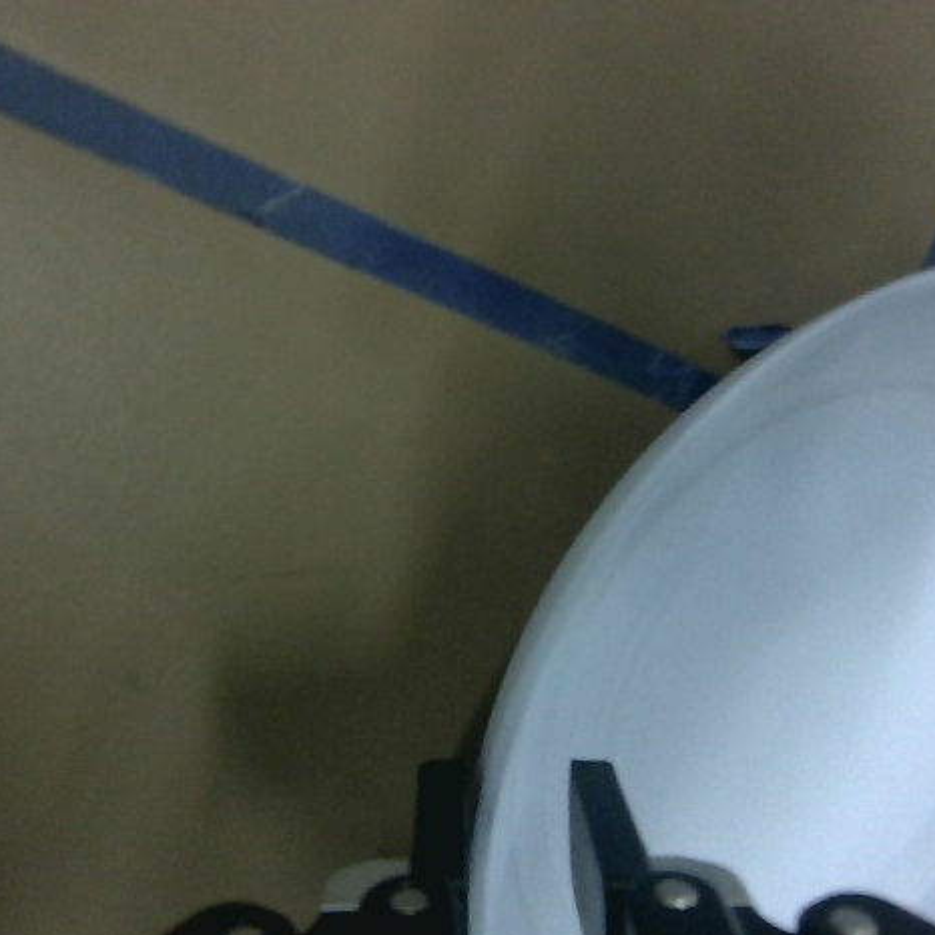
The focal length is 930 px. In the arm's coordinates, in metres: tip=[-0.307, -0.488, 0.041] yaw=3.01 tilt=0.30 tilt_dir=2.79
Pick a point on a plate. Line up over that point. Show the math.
Plate: at (809, 631)
Going straight down, the gripper lands at: (460, 738)
Error right in the image ≈ 0.074 m
Error up in the image ≈ 0.019 m
Image right, in the arm's axes = (cos(yaw), sin(yaw)) = (cos(3.01), sin(3.01)) = (-0.991, 0.131)
Image up, in the arm's axes = (-sin(yaw), cos(yaw)) = (-0.131, -0.991)
Move = error right × image right + error up × image up = 0.074 × (-0.991, 0.131) + 0.019 × (-0.131, -0.991) = (-0.076, -0.009) m
Goal = tip + move = (-0.307, -0.488) + (-0.076, -0.009) = (-0.383, -0.497) m
Length of the move = √((-0.076)² + (-0.009)²) = 0.077 m
Lined up before moving (within 0.02 m)? 0.077 ≥ 0.02, so no
